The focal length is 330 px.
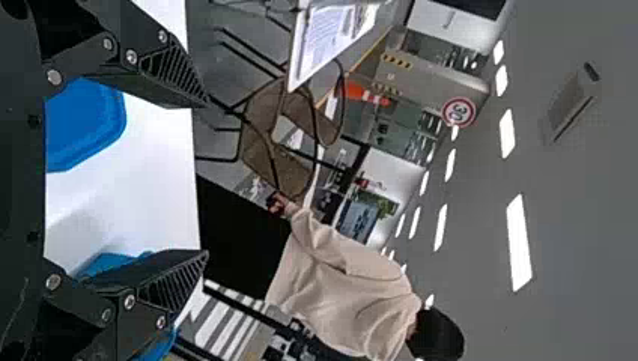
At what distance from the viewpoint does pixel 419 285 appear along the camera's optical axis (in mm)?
6338

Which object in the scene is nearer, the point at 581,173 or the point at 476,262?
the point at 581,173

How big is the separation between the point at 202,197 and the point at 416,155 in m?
8.46

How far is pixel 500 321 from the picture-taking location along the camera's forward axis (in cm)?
315.6

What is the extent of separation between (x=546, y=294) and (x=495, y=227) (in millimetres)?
1541

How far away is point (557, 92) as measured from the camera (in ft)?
13.08

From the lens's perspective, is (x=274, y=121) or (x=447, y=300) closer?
(x=274, y=121)

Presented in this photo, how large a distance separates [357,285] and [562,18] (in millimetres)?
5737

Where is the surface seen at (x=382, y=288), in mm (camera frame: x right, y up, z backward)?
(231, -397, -1183)

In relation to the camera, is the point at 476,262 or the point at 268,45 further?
the point at 476,262

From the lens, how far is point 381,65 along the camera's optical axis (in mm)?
7644

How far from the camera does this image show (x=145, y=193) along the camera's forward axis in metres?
0.52

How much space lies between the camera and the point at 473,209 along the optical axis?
5167mm

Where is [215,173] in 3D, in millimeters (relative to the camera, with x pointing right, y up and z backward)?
(-790, 43, -2484)

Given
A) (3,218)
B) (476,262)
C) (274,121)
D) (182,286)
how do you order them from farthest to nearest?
1. (476,262)
2. (274,121)
3. (182,286)
4. (3,218)

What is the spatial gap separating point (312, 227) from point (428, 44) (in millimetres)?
8689

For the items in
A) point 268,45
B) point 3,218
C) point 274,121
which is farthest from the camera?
point 268,45

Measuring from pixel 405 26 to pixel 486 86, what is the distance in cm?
274.7

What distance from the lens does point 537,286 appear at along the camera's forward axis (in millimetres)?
2815

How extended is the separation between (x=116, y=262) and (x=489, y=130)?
6.63 metres

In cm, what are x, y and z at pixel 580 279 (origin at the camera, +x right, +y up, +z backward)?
(191.8, -73.6, -237.2)

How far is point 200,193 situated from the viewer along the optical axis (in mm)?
1356

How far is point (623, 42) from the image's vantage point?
10.076ft
